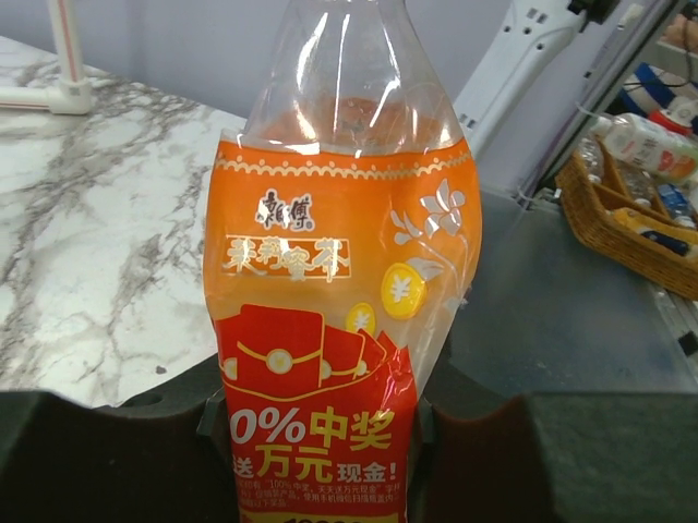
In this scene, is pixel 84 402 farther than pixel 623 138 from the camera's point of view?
No

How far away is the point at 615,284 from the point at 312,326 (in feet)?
2.48

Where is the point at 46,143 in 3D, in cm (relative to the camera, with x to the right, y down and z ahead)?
(-37.7, -15.2, 52.0)

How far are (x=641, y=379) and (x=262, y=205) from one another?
649mm

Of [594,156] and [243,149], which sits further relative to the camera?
[594,156]

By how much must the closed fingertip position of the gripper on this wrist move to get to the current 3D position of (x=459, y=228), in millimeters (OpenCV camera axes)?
(28, -26, -66)

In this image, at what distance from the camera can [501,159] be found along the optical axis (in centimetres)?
74.4

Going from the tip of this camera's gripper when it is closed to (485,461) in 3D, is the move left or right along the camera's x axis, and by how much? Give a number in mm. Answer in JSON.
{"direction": "right", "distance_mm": 21}

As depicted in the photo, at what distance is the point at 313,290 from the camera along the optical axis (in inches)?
2.77

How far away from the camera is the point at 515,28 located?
15.20 inches

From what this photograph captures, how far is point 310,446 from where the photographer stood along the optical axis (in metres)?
0.08

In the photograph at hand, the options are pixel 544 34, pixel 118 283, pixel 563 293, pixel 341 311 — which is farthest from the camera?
pixel 563 293

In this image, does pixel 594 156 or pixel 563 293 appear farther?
pixel 594 156

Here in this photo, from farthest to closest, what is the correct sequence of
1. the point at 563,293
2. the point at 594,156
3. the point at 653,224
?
the point at 594,156
the point at 653,224
the point at 563,293

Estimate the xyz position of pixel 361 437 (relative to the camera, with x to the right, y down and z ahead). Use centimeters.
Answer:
(0.2, 3.0, 7.5)

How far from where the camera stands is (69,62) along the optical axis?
521mm

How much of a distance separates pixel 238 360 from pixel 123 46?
2.567 feet

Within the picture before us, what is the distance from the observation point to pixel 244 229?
0.07 metres

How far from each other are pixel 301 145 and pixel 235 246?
0.02 meters

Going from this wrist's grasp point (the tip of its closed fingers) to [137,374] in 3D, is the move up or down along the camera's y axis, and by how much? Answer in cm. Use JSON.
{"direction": "down", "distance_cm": 7.5}

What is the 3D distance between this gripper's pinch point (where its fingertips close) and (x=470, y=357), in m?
0.38

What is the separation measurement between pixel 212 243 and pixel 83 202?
497 millimetres

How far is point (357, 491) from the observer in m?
0.08

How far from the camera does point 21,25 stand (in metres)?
0.66

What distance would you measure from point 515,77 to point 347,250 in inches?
15.51

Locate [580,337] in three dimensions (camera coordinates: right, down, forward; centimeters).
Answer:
(31.0, 9.6, 57.8)

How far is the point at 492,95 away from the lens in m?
0.40
